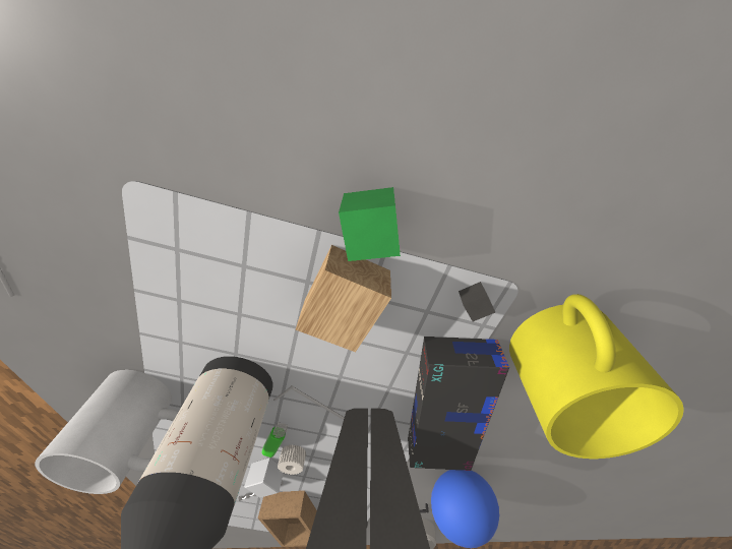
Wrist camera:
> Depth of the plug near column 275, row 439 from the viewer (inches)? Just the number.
14.2
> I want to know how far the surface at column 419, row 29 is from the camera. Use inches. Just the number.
6.9
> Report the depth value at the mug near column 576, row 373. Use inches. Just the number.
8.6
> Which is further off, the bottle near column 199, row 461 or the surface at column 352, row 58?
bottle near column 199, row 461
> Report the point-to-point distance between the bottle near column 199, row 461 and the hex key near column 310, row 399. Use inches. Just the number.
4.8
